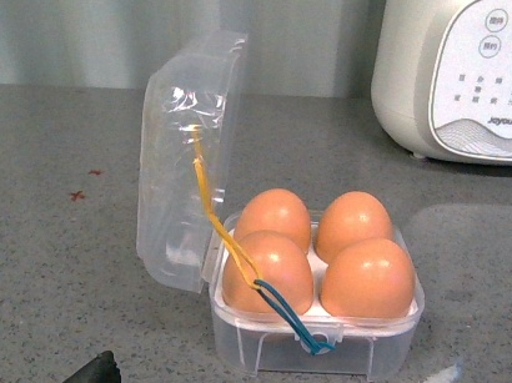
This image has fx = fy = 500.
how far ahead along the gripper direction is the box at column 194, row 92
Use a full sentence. Only counting the approach direction, the box at column 194, row 92 is forward of the fingertip plane by 9 cm.
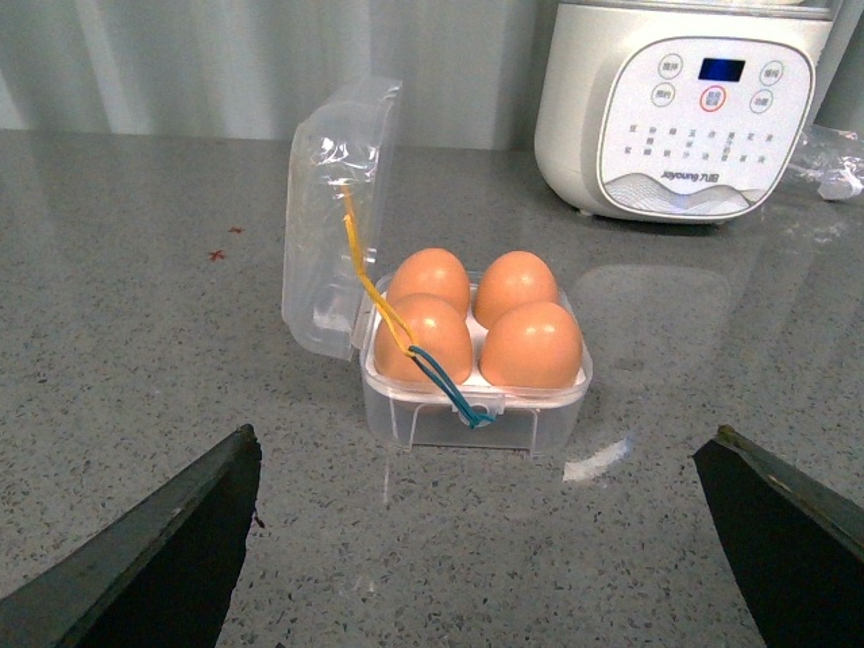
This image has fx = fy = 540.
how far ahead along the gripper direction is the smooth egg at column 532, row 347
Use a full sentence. Only counting the approach direction, the smooth egg at column 532, row 347 is forward of the fingertip plane by 10 cm.
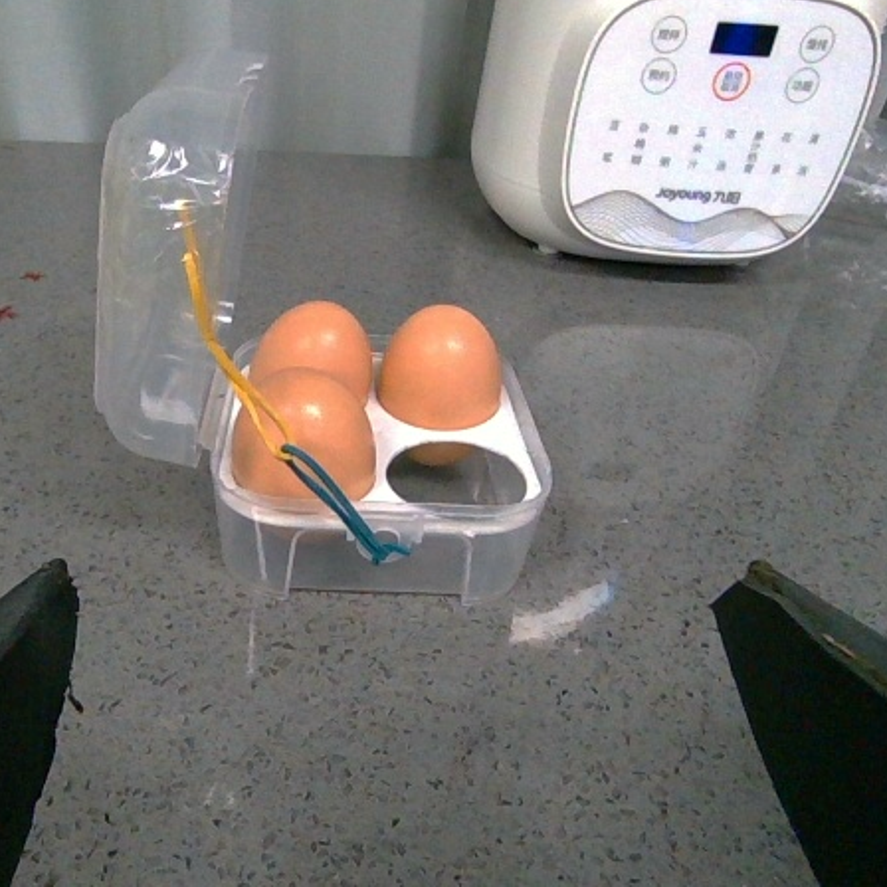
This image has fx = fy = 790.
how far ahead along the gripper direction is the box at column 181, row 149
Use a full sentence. Only counting the approach direction, the box at column 181, row 149 is forward of the fingertip plane by 9 cm.
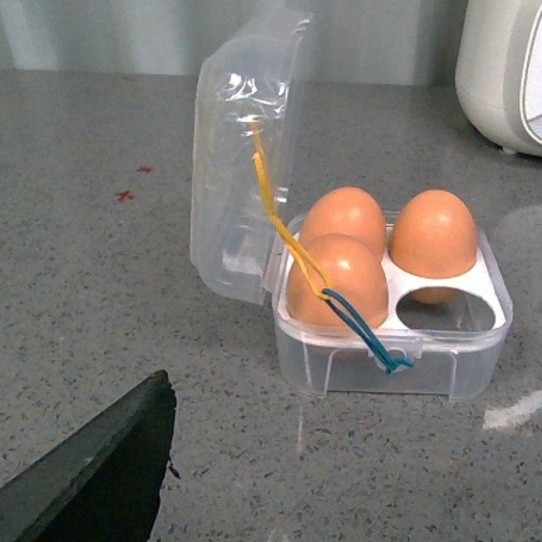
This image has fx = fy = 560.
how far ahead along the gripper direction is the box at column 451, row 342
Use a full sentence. Only counting the approach direction, the box at column 451, row 342 is forward of the fingertip plane by 10 cm.
